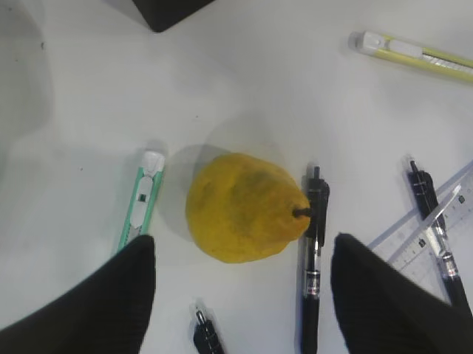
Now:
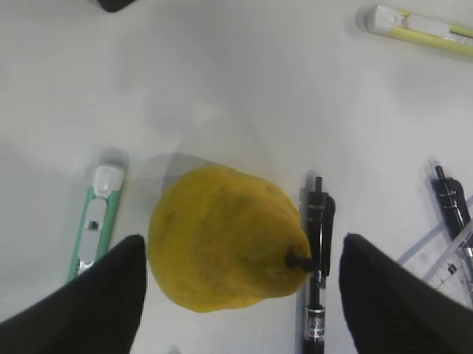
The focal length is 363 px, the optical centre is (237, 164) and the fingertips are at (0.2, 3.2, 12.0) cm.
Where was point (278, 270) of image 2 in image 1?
[287, 218]
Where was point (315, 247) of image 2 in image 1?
[312, 222]
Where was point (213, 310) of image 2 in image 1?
[237, 260]
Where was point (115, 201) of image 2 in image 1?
[159, 180]
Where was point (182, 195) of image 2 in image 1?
[215, 171]
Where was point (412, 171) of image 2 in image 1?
[390, 165]
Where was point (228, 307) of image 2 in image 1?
[248, 257]
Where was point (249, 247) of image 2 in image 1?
[266, 204]
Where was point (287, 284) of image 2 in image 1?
[293, 230]
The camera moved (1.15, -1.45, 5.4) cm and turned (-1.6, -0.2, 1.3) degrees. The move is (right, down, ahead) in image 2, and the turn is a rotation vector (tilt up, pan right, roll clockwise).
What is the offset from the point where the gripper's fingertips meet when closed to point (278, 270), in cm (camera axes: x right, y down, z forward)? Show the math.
Same point in image 1: (287, 218)
Lens distortion: small
Without the rotation = (287, 218) rotated by (1.6, 0.2, -1.3) degrees = (289, 207)
Parallax in y = 207 - 270 = -63 px
Pixels from centre = 207 - 164 = 43 px
Depth = (focal length * move down - pixels from centre * move ahead) / parallax = (363 * (-1.45) - 43 * 5.4) / (-63) = (-526.35 - 232.2) / (-63) = -758.55 / (-63) = 12.0 cm
Right of the camera = (x - centre x) * depth / focal length = (278 - 237) * 12.0 / 363 = 1.4 cm
Down from the camera = (y - centre y) * depth / focal length = (270 - 164) * 12.0 / 363 = 3.5 cm
From the fingertips = (right, down, depth) - fingertips = (1.4, 3.5, 12.0) - (0.2, 3.2, 12.0) = (1.2, 0.3, 0.0) cm
Between the fingers? yes
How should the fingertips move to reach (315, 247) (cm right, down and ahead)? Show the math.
Same point in image 1: (312, 222)
Lens distortion: small
Without the rotation = (312, 222) rotated by (1.6, 0.2, -1.3) degrees = (314, 210)
Parallax in y = 210 - 247 = -37 px
Pixels from centre = 210 - 164 = 46 px
Depth = (focal length * move down - pixels from centre * move ahead) / parallax = (363 * (-1.45) - 46 * 5.4) / (-37) = (-526.35 - 248.4) / (-37) = -774.75 / (-37) = 20.9 cm
Right of the camera = (x - centre x) * depth / focal length = (315 - 237) * 20.9 / 363 = 4.5 cm
Down from the camera = (y - centre y) * depth / focal length = (247 - 164) * 20.9 / 363 = 4.8 cm
From the fingertips = (right, down, depth) - fingertips = (4.5, 4.8, 20.9) - (0.2, 3.2, 12.0) = (4.3, 1.6, 8.9) cm
Between the fingers? no
